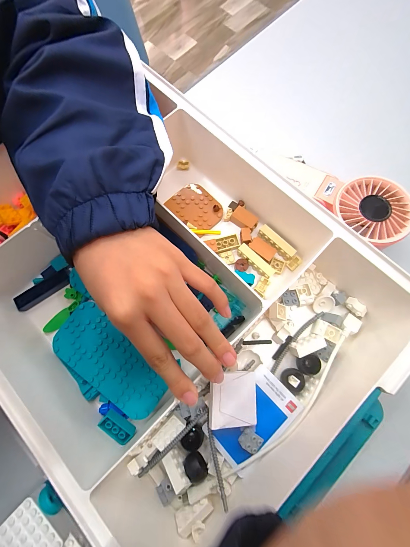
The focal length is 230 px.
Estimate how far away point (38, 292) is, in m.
0.261
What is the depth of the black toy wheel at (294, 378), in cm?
23.3
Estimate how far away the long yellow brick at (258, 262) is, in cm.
26.4
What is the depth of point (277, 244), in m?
0.263
